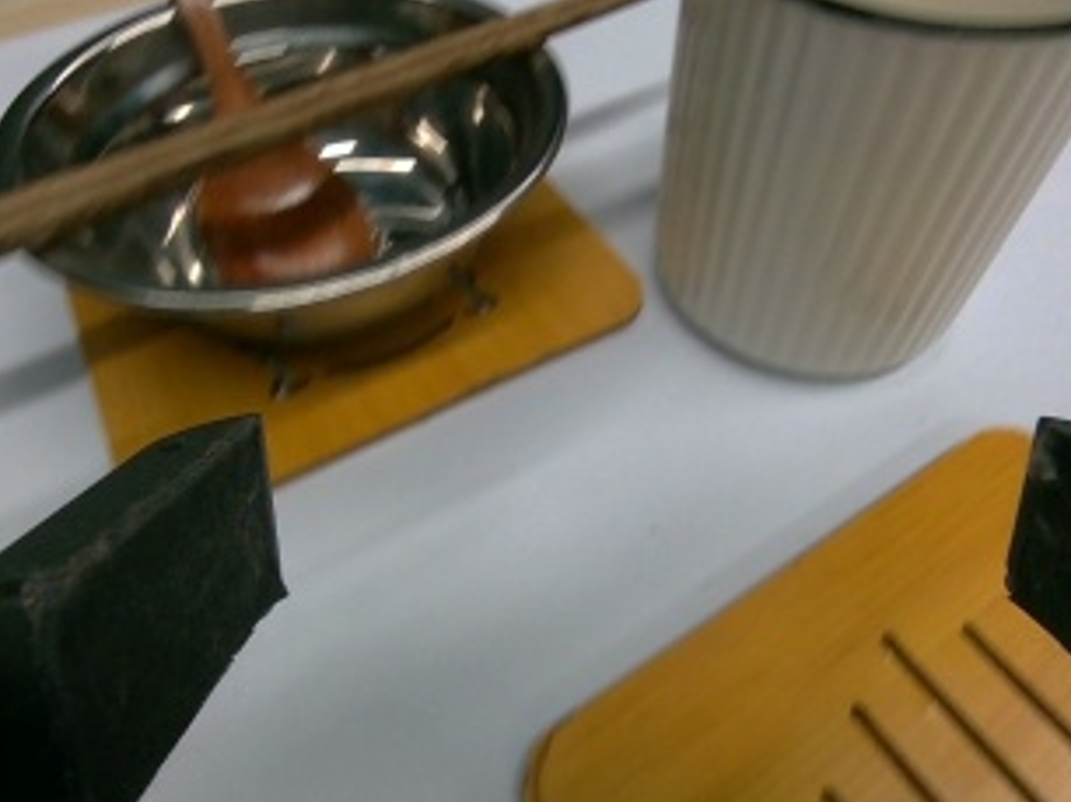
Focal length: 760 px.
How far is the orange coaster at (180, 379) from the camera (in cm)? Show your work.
Actual size ≈ 14.3 cm
Edge pixels: (101, 403), (637, 283)
Size in pixels = √((637 - 101)² + (403 - 283)²) = 549 px
Depth = focal length · actual size / size in pixels = 760 · 14.3 / 549 = 19.8 cm
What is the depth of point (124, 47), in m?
0.20
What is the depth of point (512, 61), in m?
0.20
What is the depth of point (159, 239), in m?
0.20
